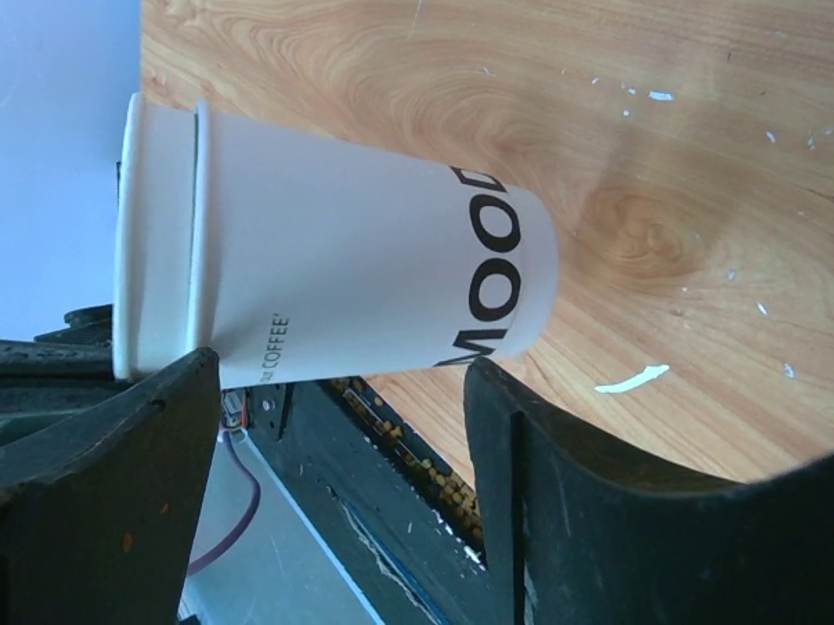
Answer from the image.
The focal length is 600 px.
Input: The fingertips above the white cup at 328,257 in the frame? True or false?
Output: False.
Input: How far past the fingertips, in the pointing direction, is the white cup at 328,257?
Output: About 0.9 inches.
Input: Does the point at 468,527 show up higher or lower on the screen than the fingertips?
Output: Lower.
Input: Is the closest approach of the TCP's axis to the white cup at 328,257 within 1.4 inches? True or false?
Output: True.
